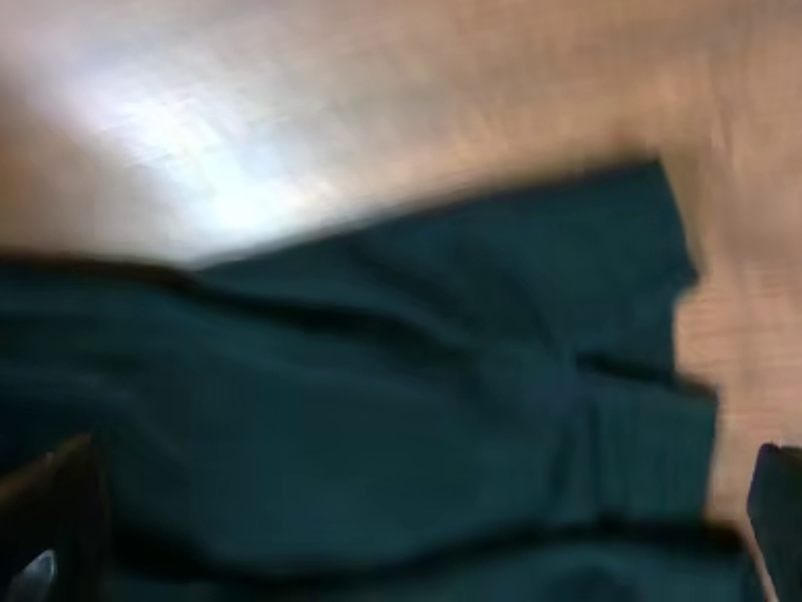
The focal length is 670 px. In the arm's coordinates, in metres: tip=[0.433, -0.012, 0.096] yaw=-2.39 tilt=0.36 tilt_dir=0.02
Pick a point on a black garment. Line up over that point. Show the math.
Black garment: pixel (391, 416)
Going straight down, the gripper lands at: (544, 285)
Offset right in the picture ≈ -0.049 m
Offset up in the picture ≈ -0.049 m
Picture right, in the arm's axes = (cos(yaw), sin(yaw)) = (cos(-2.39), sin(-2.39)) = (-0.731, -0.683)
Picture up, in the arm's axes = (-sin(yaw), cos(yaw)) = (0.683, -0.731)
Move = offset right × picture right + offset up × picture up = -0.049 × (-0.731, -0.683) + (-0.049) × (0.683, -0.731) = (0.002, 0.069) m
New position = tip + move = (0.433, -0.012) + (0.002, 0.069) = (0.435, 0.057) m
Length of the move = √(0.002² + 0.069²) = 0.069 m
Lined up before moving (within 0.02 m)? 0.069 ≥ 0.02, so no
